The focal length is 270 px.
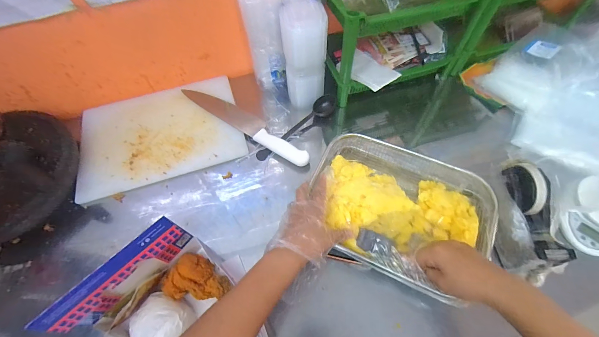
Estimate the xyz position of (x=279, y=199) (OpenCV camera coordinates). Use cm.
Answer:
(-3.9, 6.0, 52.9)

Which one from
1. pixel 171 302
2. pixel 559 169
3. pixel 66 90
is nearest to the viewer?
pixel 171 302

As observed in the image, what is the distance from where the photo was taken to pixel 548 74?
59.4cm

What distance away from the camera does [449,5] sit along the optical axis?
54.6 cm

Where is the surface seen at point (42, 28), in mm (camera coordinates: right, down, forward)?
(-450, -245, 479)

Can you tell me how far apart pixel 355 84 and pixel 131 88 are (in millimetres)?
506

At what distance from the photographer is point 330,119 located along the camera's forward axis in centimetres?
67.8

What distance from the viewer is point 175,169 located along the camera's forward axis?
556 mm

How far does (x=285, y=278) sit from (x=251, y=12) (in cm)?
45.6

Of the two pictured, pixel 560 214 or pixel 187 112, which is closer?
pixel 560 214

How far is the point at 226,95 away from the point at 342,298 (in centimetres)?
51.0

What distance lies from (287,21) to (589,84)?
2.175 ft

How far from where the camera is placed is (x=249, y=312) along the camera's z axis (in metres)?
0.294

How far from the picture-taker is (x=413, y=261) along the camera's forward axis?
396 millimetres

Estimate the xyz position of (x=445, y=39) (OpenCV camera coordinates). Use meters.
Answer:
(0.334, -0.296, 0.627)

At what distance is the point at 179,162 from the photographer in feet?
1.850

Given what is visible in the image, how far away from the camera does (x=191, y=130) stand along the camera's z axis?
0.605 meters

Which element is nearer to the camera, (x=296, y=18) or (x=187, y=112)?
(x=296, y=18)

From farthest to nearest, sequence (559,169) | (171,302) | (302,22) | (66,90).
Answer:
(66,90) > (559,169) > (302,22) > (171,302)

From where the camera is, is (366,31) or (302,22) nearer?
(302,22)

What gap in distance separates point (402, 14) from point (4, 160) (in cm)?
80.3

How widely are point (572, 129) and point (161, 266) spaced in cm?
81.4

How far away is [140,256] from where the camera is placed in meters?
0.355
